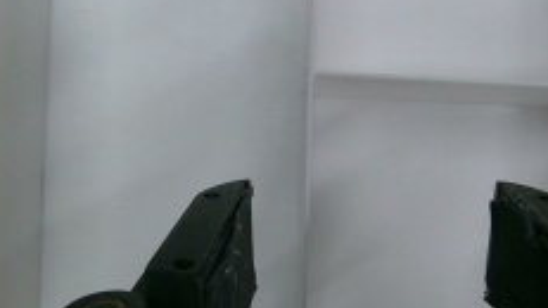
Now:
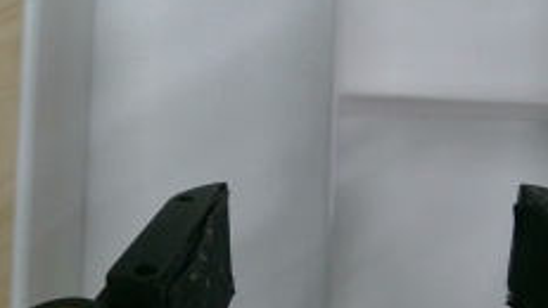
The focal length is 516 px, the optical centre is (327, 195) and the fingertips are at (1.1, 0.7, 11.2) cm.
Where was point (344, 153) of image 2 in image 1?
[320, 142]
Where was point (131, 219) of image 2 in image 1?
[94, 211]
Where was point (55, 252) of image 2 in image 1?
[8, 247]
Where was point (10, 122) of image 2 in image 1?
out of view
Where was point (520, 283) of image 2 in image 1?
[496, 277]
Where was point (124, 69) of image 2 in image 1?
[85, 52]
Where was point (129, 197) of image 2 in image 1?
[93, 187]
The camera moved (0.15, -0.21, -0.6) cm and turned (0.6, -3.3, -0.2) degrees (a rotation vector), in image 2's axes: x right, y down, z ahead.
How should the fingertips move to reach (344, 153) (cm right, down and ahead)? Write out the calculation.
Same point in image 1: (320, 142)
Lens distortion: small, but the shift is too small to rely on once the turn is undone
Estimated depth ≈ 15.3 cm
Right of the camera = (x - centre x) * depth / focal length = (344 - 327) * 15.3 / 516 = 0.5 cm
Down from the camera = (y - centre y) * depth / focal length = (153 - 195) * 15.3 / 516 = -1.2 cm
Offset = (right, down, depth) - fingertips = (0.5, -1.2, 15.3) - (1.1, 0.7, 11.2) = (-0.6, -1.9, 4.1) cm
Between the fingers? no
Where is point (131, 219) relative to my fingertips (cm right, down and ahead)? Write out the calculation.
Same point in image 1: (94, 211)
Lens distortion: small
Without the rotation = (94, 211) rotated by (-0.6, 3.3, 0.2) degrees = (129, 215)
Shift in y = 215 - 219 = -4 px, too small to triangulate
Estimated depth ≈ 15.3 cm
Right of the camera = (x - centre x) * depth / focal length = (131 - 327) * 15.3 / 516 = -5.8 cm
Down from the camera = (y - centre y) * depth / focal length = (219 - 195) * 15.3 / 516 = 0.7 cm
Offset = (right, down, depth) - fingertips = (-5.8, 0.7, 15.3) - (1.1, 0.7, 11.2) = (-6.9, 0.0, 4.1) cm
Between the fingers? no
